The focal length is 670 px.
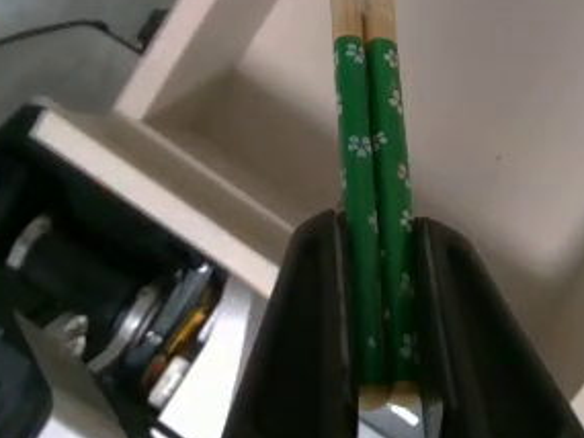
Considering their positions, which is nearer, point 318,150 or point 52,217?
point 318,150

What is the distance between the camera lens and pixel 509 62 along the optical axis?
53.7 centimetres

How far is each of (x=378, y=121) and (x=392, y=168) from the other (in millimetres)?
12

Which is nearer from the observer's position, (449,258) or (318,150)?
(449,258)

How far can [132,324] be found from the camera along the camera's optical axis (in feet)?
2.66

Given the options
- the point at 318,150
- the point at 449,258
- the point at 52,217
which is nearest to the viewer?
the point at 449,258

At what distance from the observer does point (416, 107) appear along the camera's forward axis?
542 mm

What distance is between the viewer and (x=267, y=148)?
1.827 ft

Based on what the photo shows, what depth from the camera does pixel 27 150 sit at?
781mm

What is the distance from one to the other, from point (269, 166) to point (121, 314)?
13.95 inches

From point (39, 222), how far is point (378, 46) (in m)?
0.73

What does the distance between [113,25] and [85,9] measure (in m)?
0.05

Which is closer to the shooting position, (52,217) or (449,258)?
(449,258)

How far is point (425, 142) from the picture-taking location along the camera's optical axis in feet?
1.79

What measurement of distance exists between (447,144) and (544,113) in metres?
0.08

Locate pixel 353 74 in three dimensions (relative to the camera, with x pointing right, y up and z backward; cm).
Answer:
(1.3, 3.0, -14.0)

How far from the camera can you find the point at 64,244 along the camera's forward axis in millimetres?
811

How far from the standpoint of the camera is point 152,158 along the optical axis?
1.369 ft

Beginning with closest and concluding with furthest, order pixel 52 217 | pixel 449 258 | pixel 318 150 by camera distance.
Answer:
pixel 449 258 → pixel 318 150 → pixel 52 217

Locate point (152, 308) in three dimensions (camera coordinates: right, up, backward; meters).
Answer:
(-0.170, -0.109, -0.824)

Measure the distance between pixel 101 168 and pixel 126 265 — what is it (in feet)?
1.43

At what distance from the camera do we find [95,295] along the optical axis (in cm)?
82.0

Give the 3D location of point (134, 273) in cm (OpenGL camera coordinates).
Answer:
(-19.2, -6.7, -82.7)
